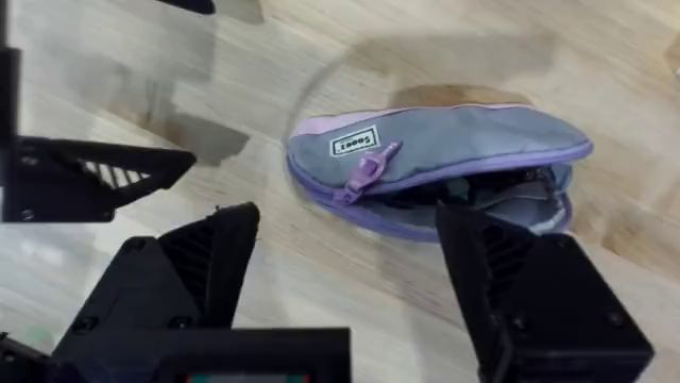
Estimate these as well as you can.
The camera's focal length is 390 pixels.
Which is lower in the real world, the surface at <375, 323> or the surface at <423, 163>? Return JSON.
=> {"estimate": "surface at <375, 323>"}
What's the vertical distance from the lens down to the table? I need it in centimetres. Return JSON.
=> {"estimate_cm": 35.2}
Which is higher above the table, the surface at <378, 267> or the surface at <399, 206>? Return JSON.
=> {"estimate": "surface at <399, 206>"}
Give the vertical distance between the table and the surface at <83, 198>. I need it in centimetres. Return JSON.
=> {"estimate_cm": 15.0}
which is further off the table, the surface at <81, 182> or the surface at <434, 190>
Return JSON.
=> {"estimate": "surface at <81, 182>"}
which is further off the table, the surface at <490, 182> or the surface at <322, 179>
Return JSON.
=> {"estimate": "surface at <322, 179>"}
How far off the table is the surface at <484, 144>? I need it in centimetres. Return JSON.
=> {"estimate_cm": 8.8}
